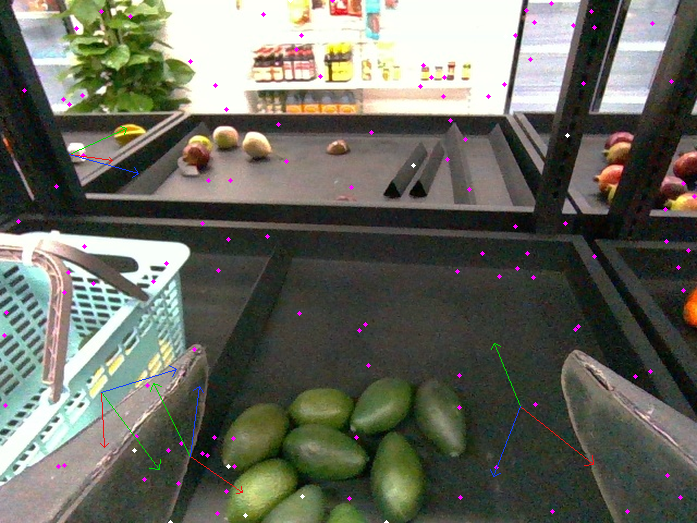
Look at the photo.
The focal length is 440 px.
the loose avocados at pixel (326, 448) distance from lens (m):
0.488
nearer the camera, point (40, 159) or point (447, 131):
point (40, 159)
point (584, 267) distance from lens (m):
0.734
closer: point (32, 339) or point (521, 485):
point (521, 485)
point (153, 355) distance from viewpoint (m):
0.535
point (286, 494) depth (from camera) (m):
0.459
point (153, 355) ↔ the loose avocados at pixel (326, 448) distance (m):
0.241
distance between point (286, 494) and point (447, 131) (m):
1.334
